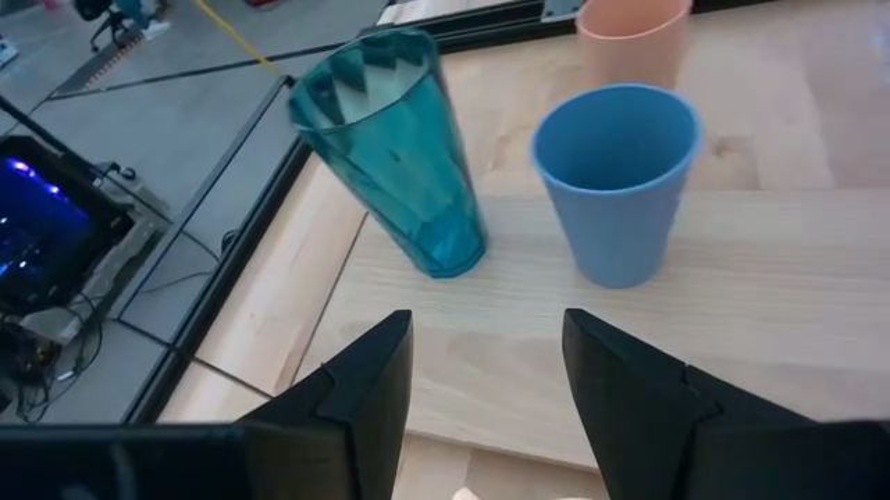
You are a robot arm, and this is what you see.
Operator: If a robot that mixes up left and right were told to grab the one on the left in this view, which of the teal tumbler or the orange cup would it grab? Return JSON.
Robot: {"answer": "the orange cup"}
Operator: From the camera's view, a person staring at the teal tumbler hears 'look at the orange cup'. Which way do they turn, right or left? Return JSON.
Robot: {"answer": "right"}
